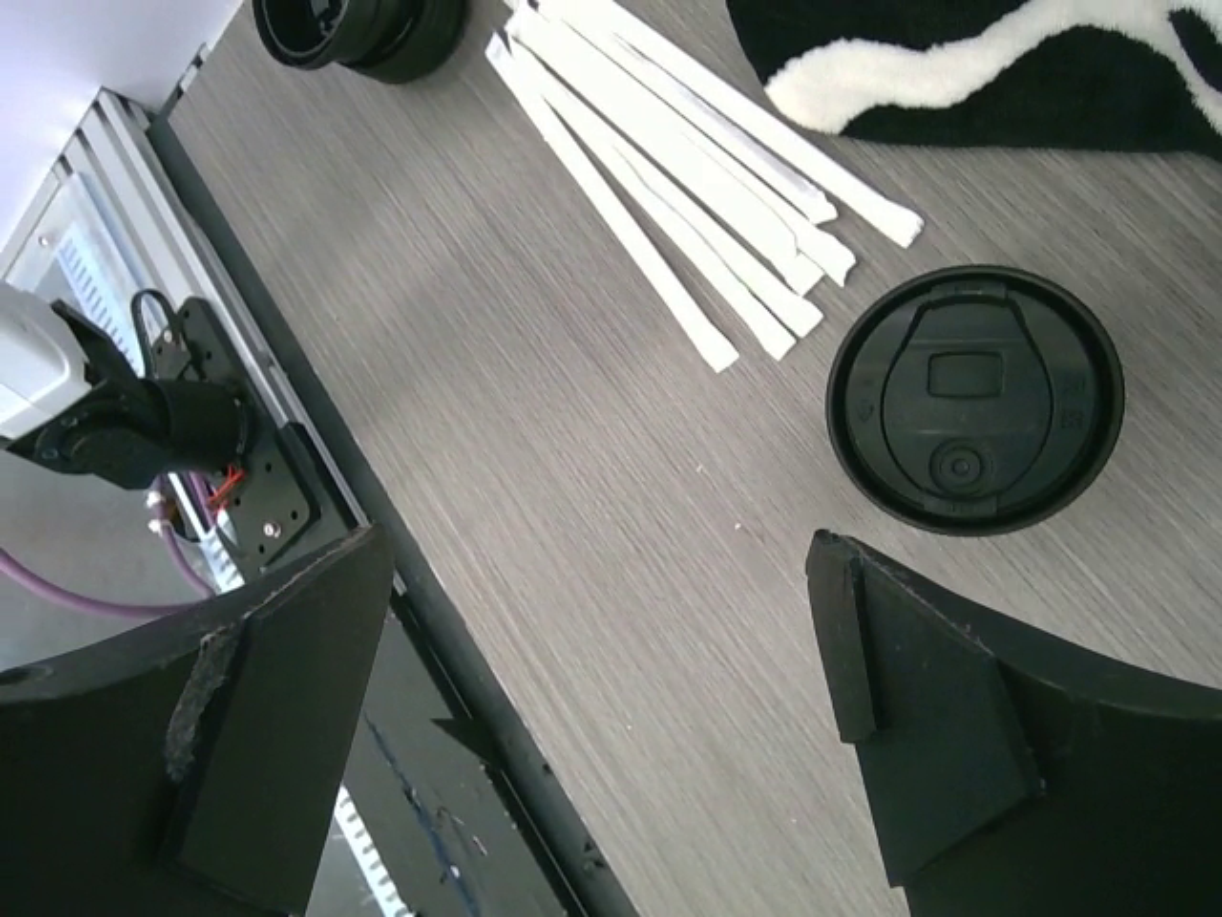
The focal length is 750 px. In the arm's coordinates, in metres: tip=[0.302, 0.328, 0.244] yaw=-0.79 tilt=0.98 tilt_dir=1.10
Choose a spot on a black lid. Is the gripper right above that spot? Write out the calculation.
Black lid: pixel (978, 383)
Where the gripper would land: (814, 510)
Offset right in the picture ≈ 0.070 m
Offset up in the picture ≈ 0.043 m
Picture right, in the arm's axes = (cos(yaw), sin(yaw)) = (cos(-0.79), sin(-0.79)) = (0.704, -0.710)
Picture up, in the arm's axes = (-sin(yaw), cos(yaw)) = (0.710, 0.704)
Move = offset right × picture right + offset up × picture up = 0.070 × (0.704, -0.710) + 0.043 × (0.710, 0.704) = (0.080, -0.019) m
Target = tip + move = (0.302, 0.328) + (0.080, -0.019) = (0.382, 0.309) m
Distance to move = √(0.080² + (-0.019)²) = 0.082 m
Lined up (within 0.02 m)? 0.082 ≥ 0.02, so no
